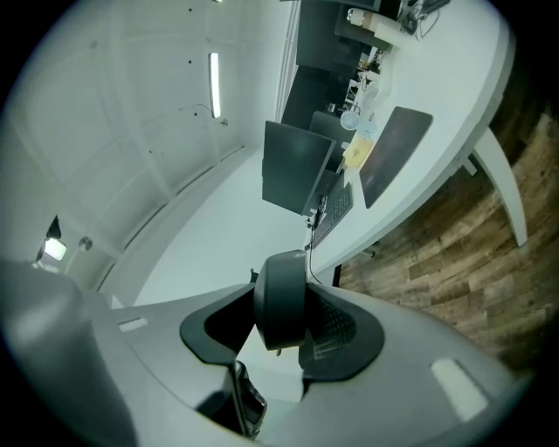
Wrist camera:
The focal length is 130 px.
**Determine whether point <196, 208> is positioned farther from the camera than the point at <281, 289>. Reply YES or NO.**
YES

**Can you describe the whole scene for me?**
A wide-angle camera looks out over a gripper with pale and black parts, and the view is tilted sharply. A white desk holds dark monitors, a keyboard, a dark mat and assorted clutter. Pale walls and a lit ceiling fill the left side, while brown wood-look flooring shows on the right.

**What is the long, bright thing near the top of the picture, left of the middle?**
A ceiling light

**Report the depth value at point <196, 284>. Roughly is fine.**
1.4 meters

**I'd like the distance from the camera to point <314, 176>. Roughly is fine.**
0.6 meters

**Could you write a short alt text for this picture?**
A tilted fisheye view from a gripper shows a white desk with dark monitors in a pale room with a wood-look floor.

